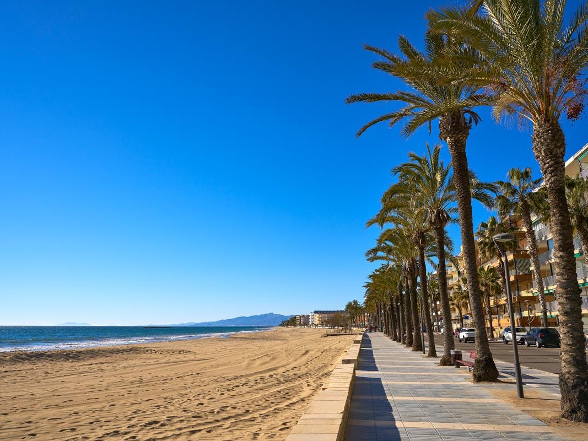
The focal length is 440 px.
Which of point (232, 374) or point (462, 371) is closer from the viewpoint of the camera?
point (462, 371)

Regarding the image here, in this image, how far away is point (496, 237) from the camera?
10.3 meters

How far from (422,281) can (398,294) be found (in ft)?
66.4

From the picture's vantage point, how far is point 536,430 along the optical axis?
693 cm

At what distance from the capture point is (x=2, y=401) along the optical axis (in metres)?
12.9

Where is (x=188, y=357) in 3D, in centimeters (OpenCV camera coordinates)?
(-740, 962, 3068)

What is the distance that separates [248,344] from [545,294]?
31836 millimetres

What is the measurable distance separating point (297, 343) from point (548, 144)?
134 feet

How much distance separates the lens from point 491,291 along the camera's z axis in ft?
183

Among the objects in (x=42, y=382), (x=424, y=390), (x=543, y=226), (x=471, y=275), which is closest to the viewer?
(x=424, y=390)

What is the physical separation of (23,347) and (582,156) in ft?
197

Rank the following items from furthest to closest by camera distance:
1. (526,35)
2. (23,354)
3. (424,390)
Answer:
1. (23,354)
2. (424,390)
3. (526,35)

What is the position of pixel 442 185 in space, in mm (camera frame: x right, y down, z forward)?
(6337, -1494, 18943)

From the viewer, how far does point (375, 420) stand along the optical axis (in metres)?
7.75

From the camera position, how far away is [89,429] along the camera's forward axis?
896cm

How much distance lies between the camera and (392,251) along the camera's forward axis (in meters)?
31.9

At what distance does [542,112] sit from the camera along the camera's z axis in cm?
877

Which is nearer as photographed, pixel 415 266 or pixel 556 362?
pixel 556 362

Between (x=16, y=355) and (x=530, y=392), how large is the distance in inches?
1281

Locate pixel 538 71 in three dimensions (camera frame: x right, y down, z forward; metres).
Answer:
(4.81, -2.93, 8.77)

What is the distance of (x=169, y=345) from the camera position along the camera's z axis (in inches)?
1950

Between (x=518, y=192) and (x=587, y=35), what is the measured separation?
32587 mm

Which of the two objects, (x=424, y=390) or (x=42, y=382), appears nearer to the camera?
(x=424, y=390)
